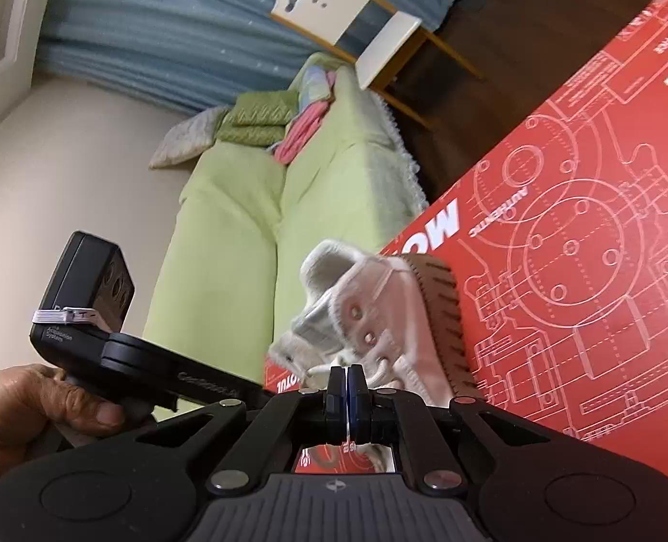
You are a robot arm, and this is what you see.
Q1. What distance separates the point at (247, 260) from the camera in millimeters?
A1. Approx. 1460 millimetres

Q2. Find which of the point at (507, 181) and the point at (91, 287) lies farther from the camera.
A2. The point at (507, 181)

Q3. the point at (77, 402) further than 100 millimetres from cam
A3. Yes

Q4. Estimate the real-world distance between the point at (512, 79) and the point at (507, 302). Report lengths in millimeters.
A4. Approx. 1396 millimetres

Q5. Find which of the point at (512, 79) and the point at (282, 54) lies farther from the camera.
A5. The point at (282, 54)

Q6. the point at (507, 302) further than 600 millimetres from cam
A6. No

